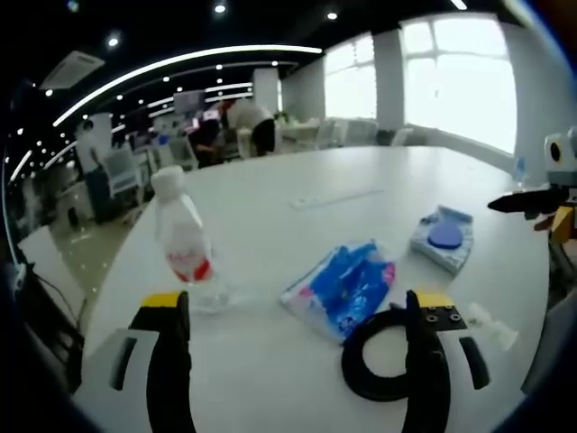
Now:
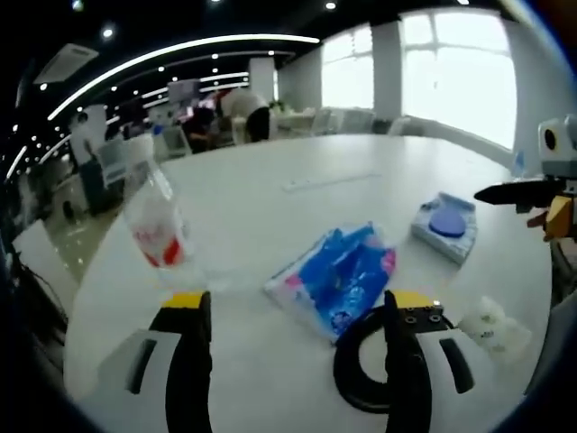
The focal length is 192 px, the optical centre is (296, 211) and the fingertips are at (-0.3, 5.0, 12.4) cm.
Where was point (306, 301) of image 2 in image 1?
[318, 309]
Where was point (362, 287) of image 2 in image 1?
[365, 296]
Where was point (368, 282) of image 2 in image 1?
[370, 292]
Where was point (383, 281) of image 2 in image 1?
[384, 291]
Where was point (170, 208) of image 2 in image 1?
[201, 234]
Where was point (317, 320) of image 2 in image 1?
[327, 325]
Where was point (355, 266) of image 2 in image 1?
[359, 278]
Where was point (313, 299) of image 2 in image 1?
[324, 306]
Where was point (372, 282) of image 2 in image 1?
[374, 292]
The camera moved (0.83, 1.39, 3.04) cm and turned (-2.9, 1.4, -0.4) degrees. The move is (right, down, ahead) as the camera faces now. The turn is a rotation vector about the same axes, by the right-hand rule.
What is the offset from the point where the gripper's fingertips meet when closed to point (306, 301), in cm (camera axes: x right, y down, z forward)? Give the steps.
Same point in image 1: (318, 309)
Lens distortion: small
Corrected for the turn = (318, 309) rotated by (2.9, -1.4, 0.4) degrees = (312, 297)
Shift in x = 312 - 306 = 6 px, too small to triangulate
Estimated depth ≈ 14.9 cm
Right of the camera ≈ 0.8 cm
Down from the camera ≈ 7.5 cm
From the fingertips = (right, down, depth) - fingertips = (0.8, 7.5, 14.9) - (-0.3, 5.0, 12.4) = (1.1, 2.5, 2.5) cm
Would the fingertips close on that exact spot? no
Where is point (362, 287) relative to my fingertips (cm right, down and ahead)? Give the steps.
Same point in image 1: (365, 296)
Lens distortion: too large to triangulate
Estimated depth ≈ 17.5 cm
Right of the camera ≈ 6.7 cm
Down from the camera ≈ 7.6 cm
From the fingertips = (right, down, depth) - fingertips = (6.7, 7.6, 17.5) - (-0.3, 5.0, 12.4) = (7.0, 2.6, 5.1) cm
Would the fingertips close on that exact spot? no
